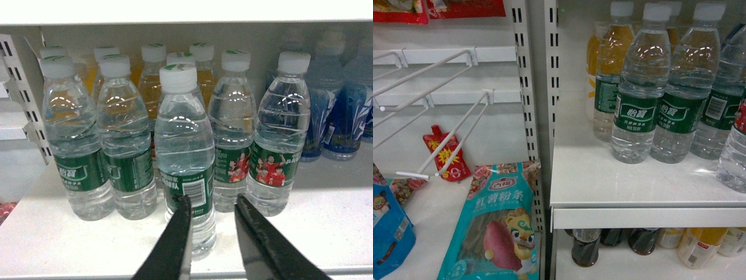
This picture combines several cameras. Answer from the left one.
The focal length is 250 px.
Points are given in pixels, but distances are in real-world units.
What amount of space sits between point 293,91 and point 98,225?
31.2 centimetres

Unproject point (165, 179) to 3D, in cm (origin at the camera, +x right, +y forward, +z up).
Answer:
(-2.0, 23.5, -3.9)

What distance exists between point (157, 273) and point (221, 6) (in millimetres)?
155

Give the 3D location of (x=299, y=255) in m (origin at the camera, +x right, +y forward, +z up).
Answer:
(0.031, 0.066, -0.032)

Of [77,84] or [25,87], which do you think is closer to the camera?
[77,84]

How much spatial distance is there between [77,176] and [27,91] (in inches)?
13.03

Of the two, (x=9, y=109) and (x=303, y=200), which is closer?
(x=303, y=200)

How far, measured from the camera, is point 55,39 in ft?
1.509

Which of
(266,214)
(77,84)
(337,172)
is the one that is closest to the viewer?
(77,84)

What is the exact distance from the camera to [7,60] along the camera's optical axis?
0.486 meters

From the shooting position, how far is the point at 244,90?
0.282 metres

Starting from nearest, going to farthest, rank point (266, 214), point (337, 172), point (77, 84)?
1. point (77, 84)
2. point (266, 214)
3. point (337, 172)

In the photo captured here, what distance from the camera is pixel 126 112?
276mm

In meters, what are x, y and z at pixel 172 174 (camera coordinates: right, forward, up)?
(-0.012, 0.226, -0.032)

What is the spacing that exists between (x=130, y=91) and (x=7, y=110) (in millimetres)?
413

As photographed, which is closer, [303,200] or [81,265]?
[81,265]

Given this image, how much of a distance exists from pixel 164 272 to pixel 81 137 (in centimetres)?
25.4

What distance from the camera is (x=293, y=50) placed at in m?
0.440

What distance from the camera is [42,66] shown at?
0.838 feet

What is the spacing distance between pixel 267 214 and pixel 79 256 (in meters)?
0.261

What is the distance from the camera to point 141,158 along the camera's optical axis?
0.301m

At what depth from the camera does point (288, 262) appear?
2.48 inches

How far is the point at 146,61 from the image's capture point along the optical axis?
32.5 cm
